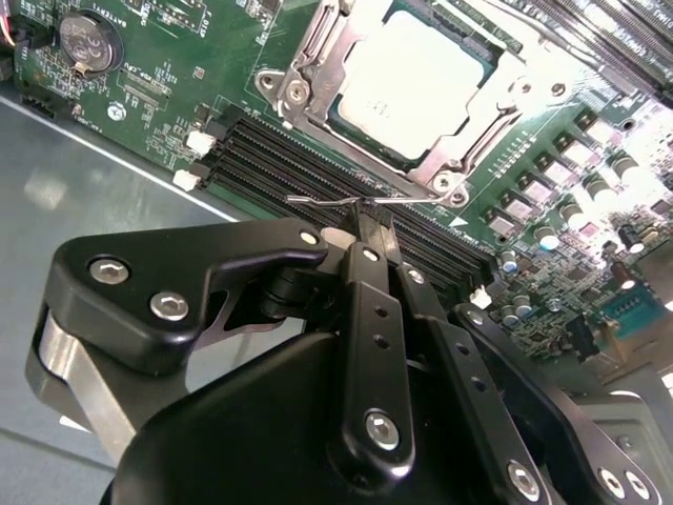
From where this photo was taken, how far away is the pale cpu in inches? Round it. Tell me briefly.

Close to 6 in.

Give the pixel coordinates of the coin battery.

(88, 41)

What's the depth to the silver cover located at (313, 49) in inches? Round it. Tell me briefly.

Around 6 in.

